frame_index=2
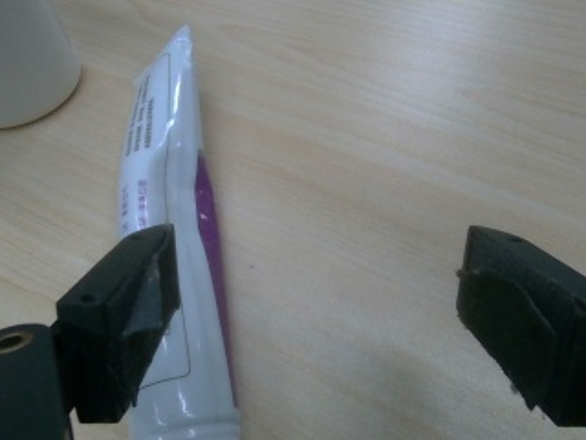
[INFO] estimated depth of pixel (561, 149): 18.2 cm
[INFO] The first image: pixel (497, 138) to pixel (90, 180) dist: 18.8 cm
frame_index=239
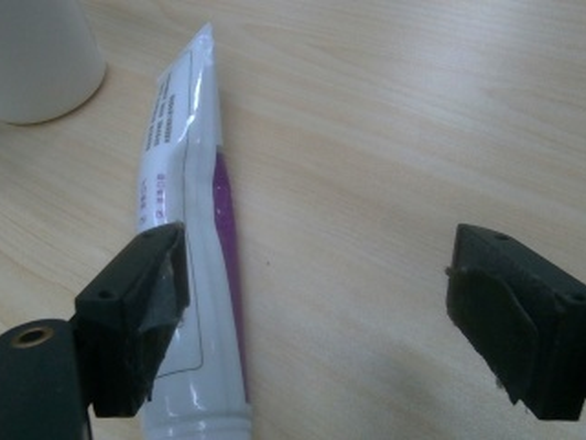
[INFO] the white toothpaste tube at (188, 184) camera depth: 14.2 cm
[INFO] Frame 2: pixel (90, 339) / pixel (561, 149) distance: 20.1 cm
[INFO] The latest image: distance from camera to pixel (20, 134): 20.2 cm
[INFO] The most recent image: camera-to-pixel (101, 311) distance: 6.2 cm
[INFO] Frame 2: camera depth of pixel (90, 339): 6.2 cm
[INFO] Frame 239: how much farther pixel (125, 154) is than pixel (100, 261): 3.2 cm
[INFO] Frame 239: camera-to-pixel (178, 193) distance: 13.8 cm
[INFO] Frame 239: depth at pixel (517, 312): 7.2 cm
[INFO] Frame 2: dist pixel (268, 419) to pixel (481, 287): 7.8 cm
